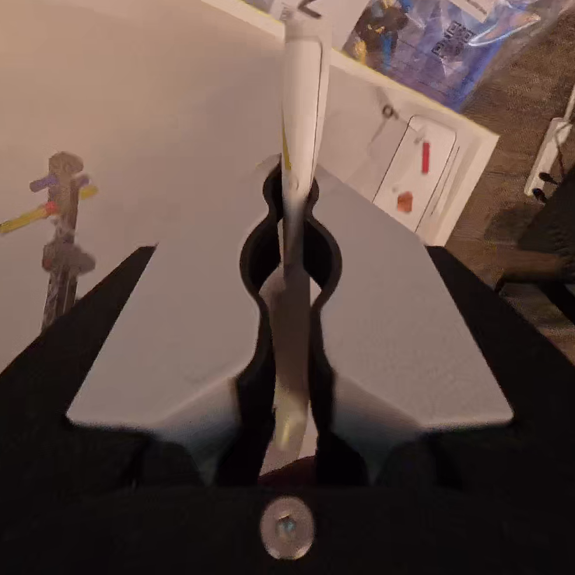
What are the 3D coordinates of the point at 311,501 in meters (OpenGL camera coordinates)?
(0.003, -0.023, -0.057)

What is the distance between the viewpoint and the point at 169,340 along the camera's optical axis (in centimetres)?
7.8

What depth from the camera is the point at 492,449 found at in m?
0.07

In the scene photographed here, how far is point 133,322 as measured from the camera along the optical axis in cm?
8.0

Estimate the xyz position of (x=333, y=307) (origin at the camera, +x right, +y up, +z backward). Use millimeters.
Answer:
(8, -3, -83)

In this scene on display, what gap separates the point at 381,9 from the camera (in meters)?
0.18

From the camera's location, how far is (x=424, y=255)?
0.305ft

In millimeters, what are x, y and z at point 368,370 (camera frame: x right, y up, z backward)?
(12, -12, -74)

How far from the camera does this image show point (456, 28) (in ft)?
0.64

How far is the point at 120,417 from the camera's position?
0.225ft

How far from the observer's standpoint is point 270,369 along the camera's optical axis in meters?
0.08

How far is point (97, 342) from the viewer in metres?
0.08
